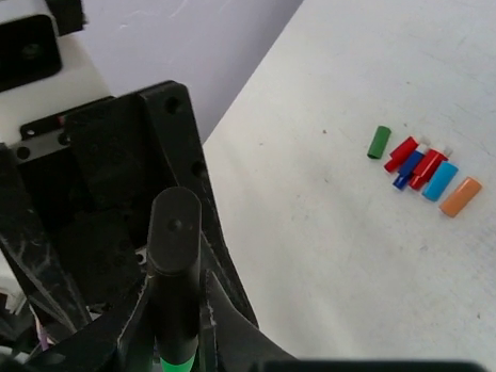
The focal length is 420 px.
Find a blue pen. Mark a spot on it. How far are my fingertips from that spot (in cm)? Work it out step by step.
Where the fingertips would meet: pixel (178, 279), depth ≈ 14.9 cm
Blue pen: pixel (446, 171), depth ≈ 32.6 cm
Forward = object depth - fingertip depth = 32.6 - 14.9 = 17.7 cm
Right of the fingertips ≈ 20.3 cm
Down from the fingertips ≈ -6.6 cm
Distance = sqrt(forward^2 + right^2 + down^2) = sqrt(17.7^2 + 20.3^2 + (-6.6)^2) = 27.7 cm
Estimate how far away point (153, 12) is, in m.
0.634
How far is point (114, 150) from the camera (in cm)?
19.3
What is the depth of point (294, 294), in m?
0.433
